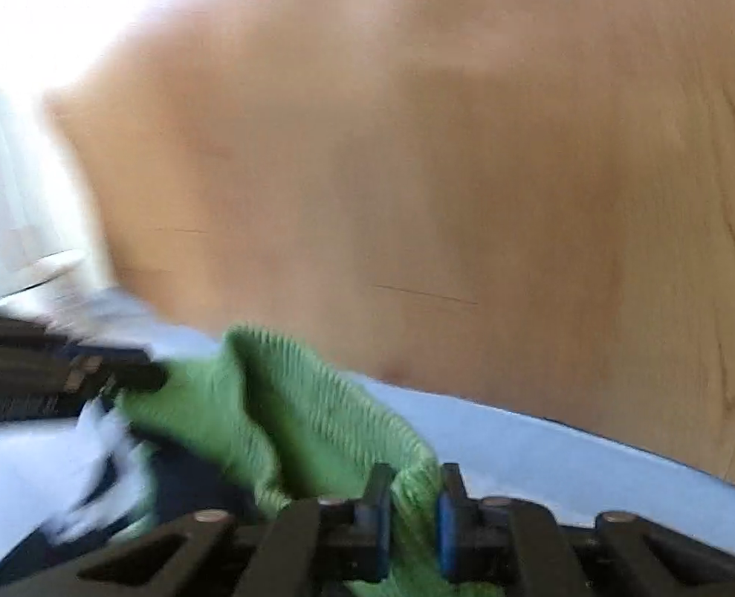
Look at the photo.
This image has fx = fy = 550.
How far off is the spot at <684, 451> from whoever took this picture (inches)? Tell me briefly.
Measured from the camera, the spot at <684, 451> is 9.6 in away.

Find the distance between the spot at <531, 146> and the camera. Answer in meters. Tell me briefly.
In this image, the depth of the spot at <531, 146> is roughly 0.240 m.

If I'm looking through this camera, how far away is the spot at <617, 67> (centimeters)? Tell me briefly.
In camera coordinates, the spot at <617, 67> has a depth of 19.6 cm.

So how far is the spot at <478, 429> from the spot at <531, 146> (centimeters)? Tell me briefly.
The spot at <478, 429> and the spot at <531, 146> are 18.4 cm apart.

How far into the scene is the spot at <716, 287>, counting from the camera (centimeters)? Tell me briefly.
The estimated depth of the spot at <716, 287> from the camera is 20.4 cm.

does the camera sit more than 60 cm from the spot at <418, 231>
No

